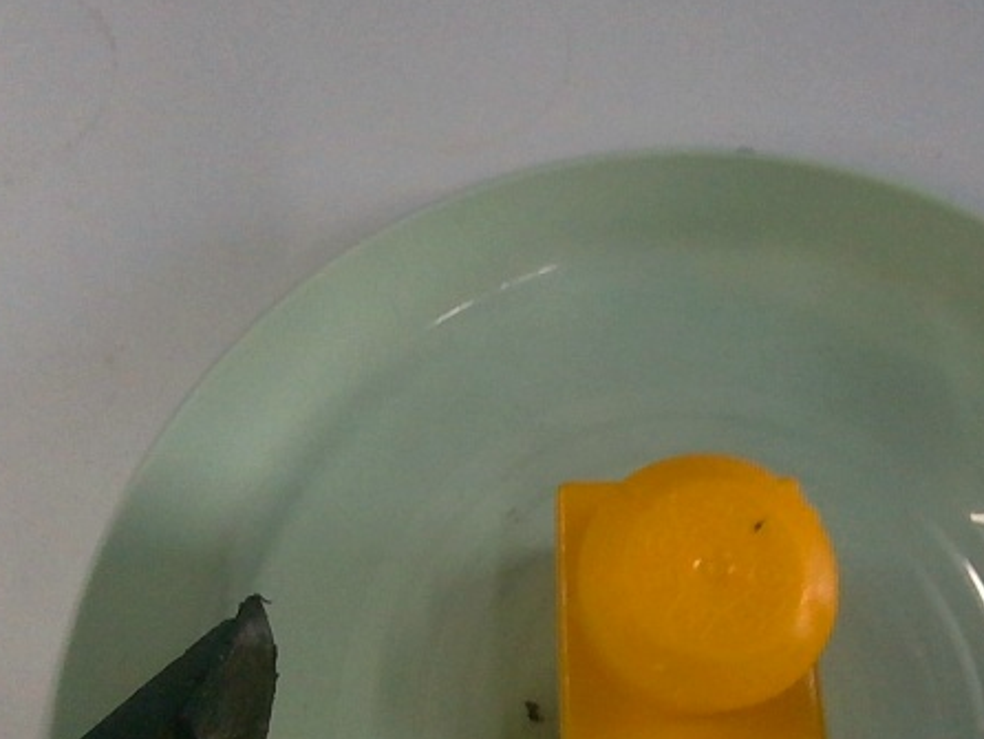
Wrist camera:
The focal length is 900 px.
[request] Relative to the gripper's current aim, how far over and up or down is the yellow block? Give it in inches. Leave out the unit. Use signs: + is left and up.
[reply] (-0.3, +0.0)
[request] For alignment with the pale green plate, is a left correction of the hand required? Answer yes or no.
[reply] yes
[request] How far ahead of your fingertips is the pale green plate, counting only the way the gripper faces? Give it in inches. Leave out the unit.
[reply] 2.4
